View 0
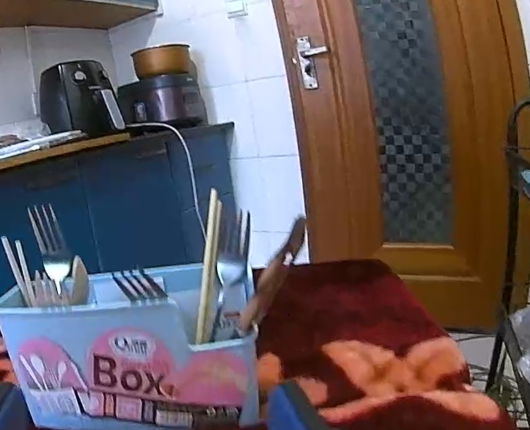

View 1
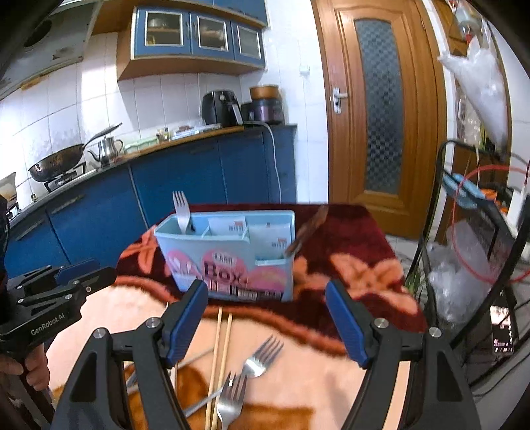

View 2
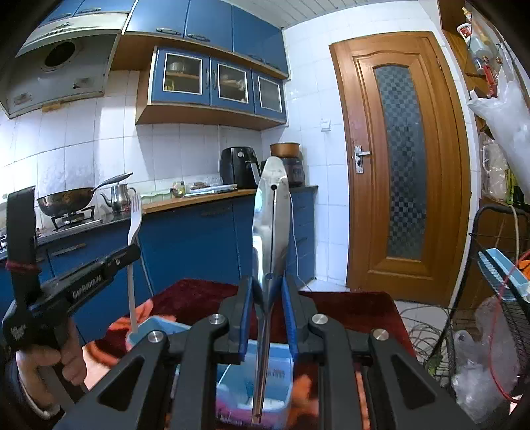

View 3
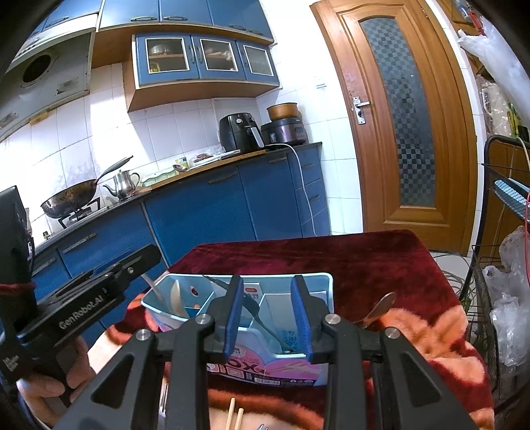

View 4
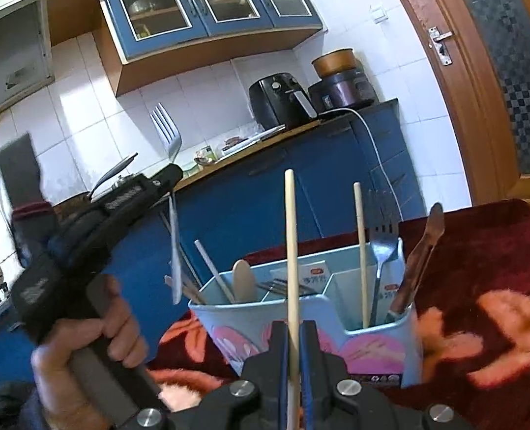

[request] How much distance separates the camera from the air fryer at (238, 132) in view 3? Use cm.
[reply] 110.9
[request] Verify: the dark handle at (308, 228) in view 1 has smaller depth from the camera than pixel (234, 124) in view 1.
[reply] yes
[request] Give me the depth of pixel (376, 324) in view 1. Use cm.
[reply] 7.0
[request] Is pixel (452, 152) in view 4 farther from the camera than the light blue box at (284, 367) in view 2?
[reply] yes
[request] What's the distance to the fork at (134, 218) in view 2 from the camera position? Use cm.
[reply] 19.9
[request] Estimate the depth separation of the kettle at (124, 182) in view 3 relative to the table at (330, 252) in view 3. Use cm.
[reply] 50.0
